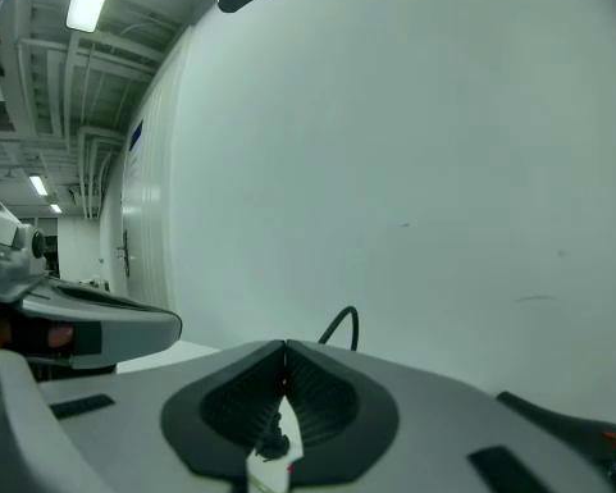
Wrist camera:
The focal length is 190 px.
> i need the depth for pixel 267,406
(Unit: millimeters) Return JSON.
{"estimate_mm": 81}
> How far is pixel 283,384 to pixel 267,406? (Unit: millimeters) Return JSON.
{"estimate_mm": 18}
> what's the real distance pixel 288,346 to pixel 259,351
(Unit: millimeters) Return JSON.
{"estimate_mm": 17}
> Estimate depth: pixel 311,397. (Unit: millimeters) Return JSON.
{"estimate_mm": 79}
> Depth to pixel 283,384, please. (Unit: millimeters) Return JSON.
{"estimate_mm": 99}
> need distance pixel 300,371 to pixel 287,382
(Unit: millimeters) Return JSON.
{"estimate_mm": 18}
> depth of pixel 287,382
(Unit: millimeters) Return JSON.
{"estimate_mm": 98}
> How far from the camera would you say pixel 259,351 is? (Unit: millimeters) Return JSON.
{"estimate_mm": 90}
